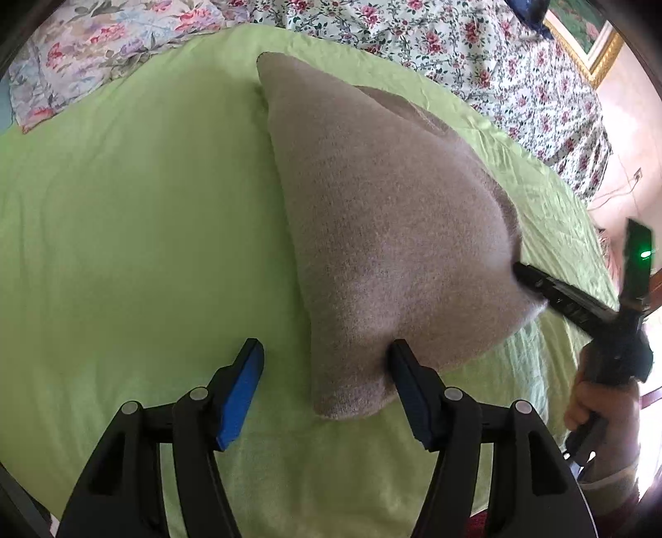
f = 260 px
Prompt: Can you tell how far the light green sheet at (123,206) is from the camera?
Response: Roughly 12.8 centimetres

Prompt: At what distance from the camera does the folded beige knit garment at (372,215) appear?
Response: Roughly 11.6 centimetres

Prompt: What is the direct line distance between the light green sheet at (123,206) and the folded beige knit garment at (372,215)?
Response: Roughly 15.9 centimetres

Prompt: does the surface at (486,251) exceed 9.7 centimetres in distance from the camera
Answer yes or no.
Response: Yes

Prompt: Find the depth of the surface at (420,298).
Response: Roughly 12.1 centimetres

